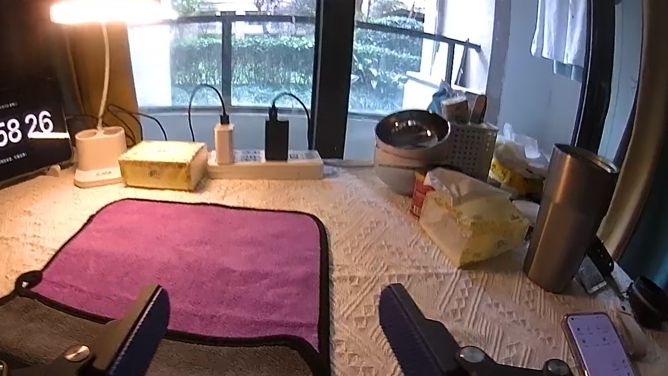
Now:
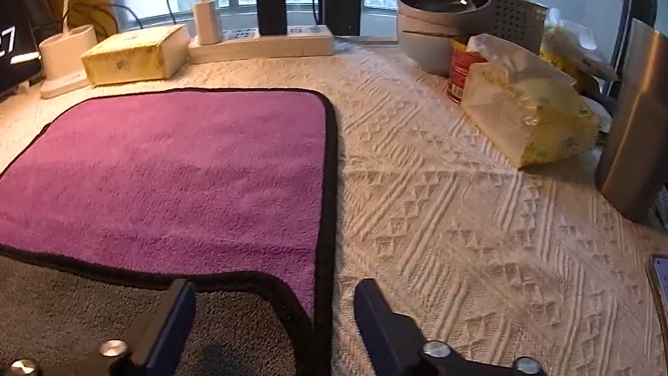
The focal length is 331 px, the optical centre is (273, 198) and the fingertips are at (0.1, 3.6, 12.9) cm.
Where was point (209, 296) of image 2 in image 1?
[257, 349]
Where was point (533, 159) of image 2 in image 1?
[469, 259]
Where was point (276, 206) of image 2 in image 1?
[290, 298]
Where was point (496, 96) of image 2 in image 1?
[444, 215]
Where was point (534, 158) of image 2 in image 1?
[470, 258]
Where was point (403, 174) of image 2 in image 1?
[372, 277]
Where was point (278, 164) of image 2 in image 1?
[289, 270]
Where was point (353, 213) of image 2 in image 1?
[339, 303]
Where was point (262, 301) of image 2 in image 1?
[291, 350]
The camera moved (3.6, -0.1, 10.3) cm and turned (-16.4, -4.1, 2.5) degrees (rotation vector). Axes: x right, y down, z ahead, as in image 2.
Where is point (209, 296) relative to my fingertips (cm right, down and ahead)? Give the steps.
Match in image 1: (257, 349)
Lens distortion: small
Corrected for the turn = (257, 349) rotated by (16.4, 4.1, -2.5) degrees = (285, 245)
Shift in x = 285 − 209 = 76 px
Pixels from centre = 285 − 273 = 12 px
Depth = (focal length × move right − pixels from centre × move ahead) ÷ shift = (331 × 3.6 − 12 × 10.3) ÷ 76 = (1191.6 − 123.6) ÷ 76 = 1068 ÷ 76 = 14.1 cm
Right of the camera ≈ -2.9 cm
Down from the camera ≈ 4.4 cm
Offset = (right, down, depth) − fingertips = (-2.9, 4.4, 14.1) − (0.1, 3.6, 12.9) = (-3.0, 0.8, 1.2) cm
Is that point where the fingertips would close? maybe
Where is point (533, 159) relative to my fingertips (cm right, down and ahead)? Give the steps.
Match in image 1: (469, 259)
Lens distortion: too large to triangulate
Depth by eye ≈ 19.5 cm
Right of the camera ≈ 20.0 cm
Down from the camera ≈ -3.0 cm
Offset = (right, down, depth) − fingertips = (20.0, -3.0, 19.5) − (0.1, 3.6, 12.9) = (19.9, -6.6, 6.6) cm
Is that point where the fingertips would close? no
